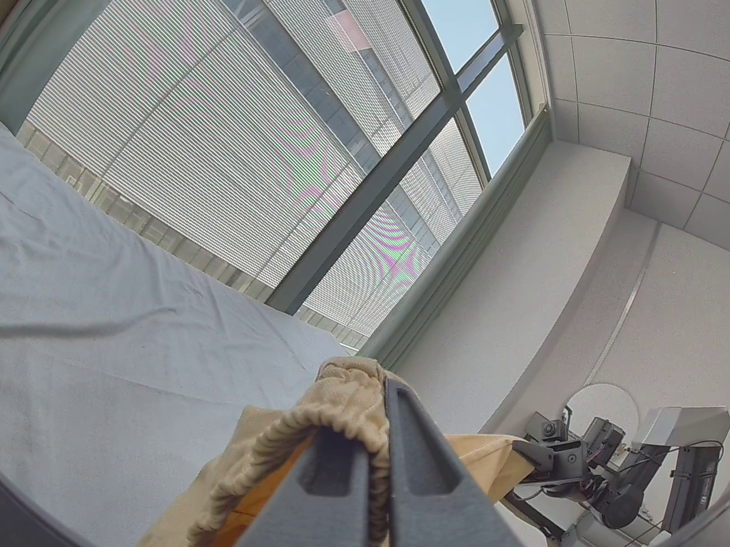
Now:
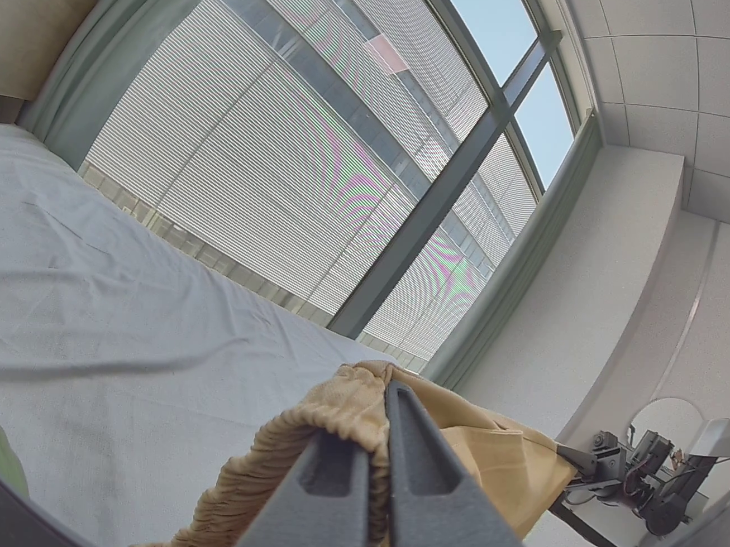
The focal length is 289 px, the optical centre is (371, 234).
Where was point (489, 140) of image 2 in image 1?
[437, 125]
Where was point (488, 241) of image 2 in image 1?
[439, 225]
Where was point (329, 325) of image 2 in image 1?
[267, 300]
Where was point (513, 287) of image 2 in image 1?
[453, 270]
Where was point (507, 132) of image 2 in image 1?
[457, 117]
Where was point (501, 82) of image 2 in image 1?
[456, 70]
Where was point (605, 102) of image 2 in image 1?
[558, 98]
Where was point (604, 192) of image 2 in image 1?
[549, 184]
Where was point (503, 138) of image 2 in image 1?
[453, 123]
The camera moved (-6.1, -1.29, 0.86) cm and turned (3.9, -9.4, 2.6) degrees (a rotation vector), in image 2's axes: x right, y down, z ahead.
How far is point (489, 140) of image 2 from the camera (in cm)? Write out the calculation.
In image 1: (437, 125)
Lens distortion: too large to triangulate
Depth ≈ 156.2 cm
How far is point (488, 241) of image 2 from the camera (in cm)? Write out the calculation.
In image 1: (439, 225)
Lens distortion: small
With the camera's turn undone = (439, 225) rotated by (-3.9, 9.4, -2.6) degrees = (491, 240)
Shift in x = 491 - 488 = 3 px, too small to triangulate
Depth ≈ 189.6 cm
